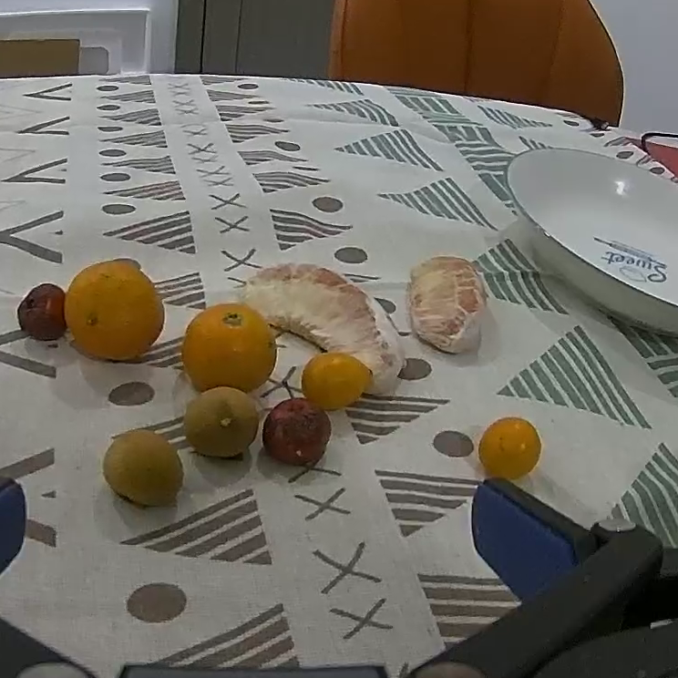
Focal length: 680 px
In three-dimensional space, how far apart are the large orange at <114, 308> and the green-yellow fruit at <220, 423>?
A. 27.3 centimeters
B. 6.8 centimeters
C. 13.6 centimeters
B

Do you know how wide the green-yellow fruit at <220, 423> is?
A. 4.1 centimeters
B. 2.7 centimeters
B

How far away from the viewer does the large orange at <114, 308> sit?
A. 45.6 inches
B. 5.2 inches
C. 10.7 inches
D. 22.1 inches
C

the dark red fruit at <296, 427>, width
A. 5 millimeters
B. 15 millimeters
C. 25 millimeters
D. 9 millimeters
C

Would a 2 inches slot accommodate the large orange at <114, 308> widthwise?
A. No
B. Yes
B

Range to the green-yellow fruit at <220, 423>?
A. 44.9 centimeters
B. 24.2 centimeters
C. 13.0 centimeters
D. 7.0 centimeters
B

